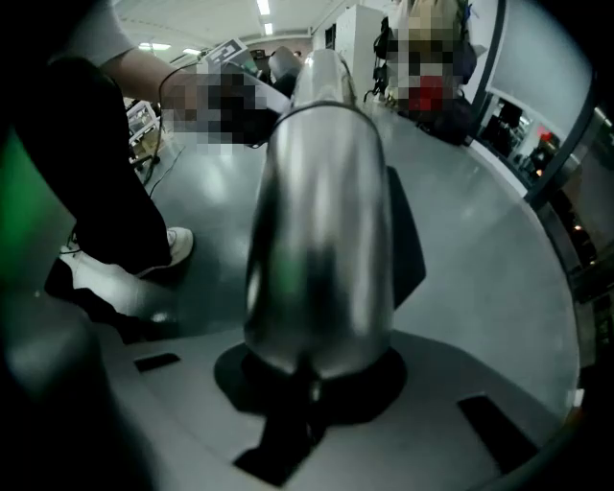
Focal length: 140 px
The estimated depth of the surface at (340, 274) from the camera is 8.8 cm.
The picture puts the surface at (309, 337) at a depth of 8.5 cm.
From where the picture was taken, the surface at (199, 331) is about 19.7 cm away.
